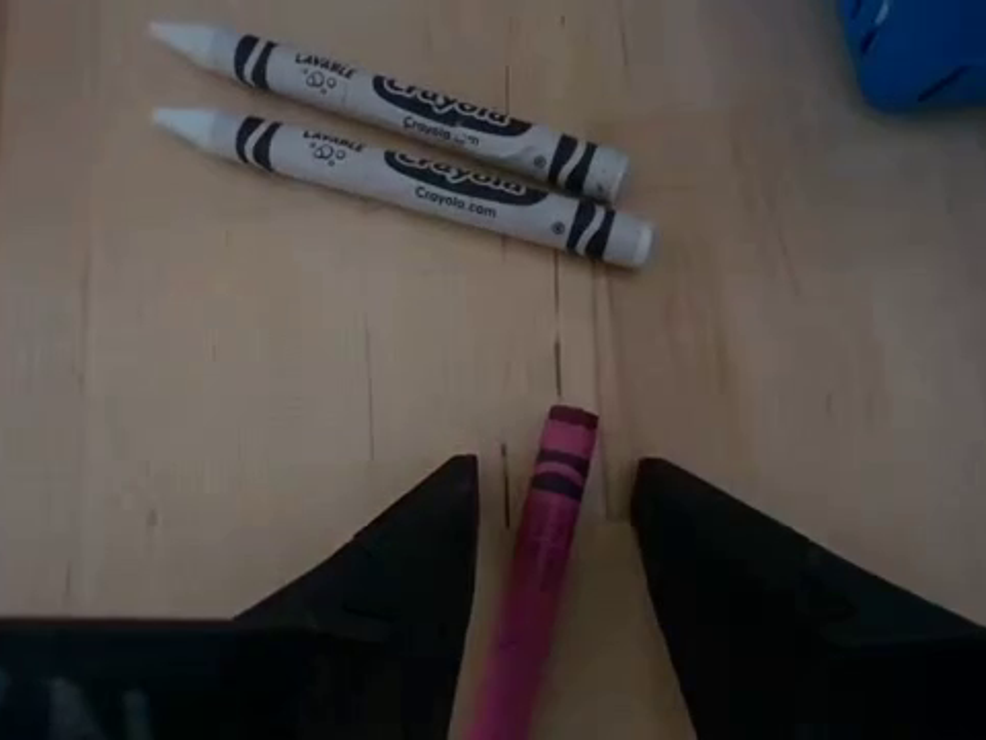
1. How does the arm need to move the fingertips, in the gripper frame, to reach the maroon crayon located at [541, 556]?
Left: 0.5 cm; down: 0.1 cm; back: 1.7 cm.
